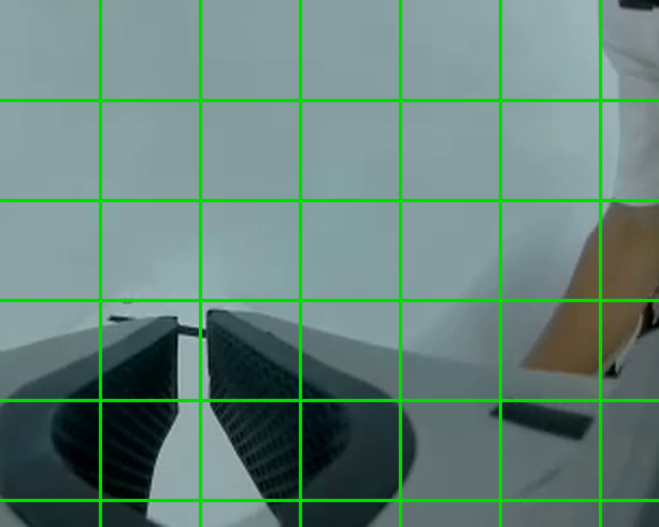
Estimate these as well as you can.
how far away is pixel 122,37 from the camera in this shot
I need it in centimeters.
54.7 cm

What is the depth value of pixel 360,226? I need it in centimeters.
87.1 cm

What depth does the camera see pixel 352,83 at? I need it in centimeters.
74.2 cm

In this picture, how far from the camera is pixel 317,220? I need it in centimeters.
83.7 cm

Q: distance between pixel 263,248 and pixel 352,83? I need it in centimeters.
46.1 cm

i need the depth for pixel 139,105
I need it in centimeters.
62.1 cm

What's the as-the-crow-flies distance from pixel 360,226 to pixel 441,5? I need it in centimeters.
61.8 cm

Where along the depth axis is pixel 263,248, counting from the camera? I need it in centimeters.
82.7 cm

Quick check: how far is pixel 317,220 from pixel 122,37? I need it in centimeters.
67.7 cm

